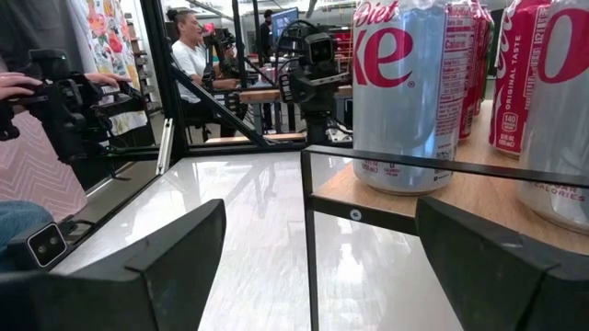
1. Should the gripper go up or down in the onboard camera view so it's aimed squarely at the Diet Coke can at x=555, y=153?
Up.
2. In gripper coordinates, how is the red can at x=525, y=21 offset from the fingertips?
Right: 5.9 in / up: 3.1 in / forward: 5.2 in.
3. left/right distance from the fingertips to the Diet Coke can at x=555, y=153
Right: 4.5 in.
4. How far does the camera sit from the Diet Coke can at x=555, y=153?
5.6 in.
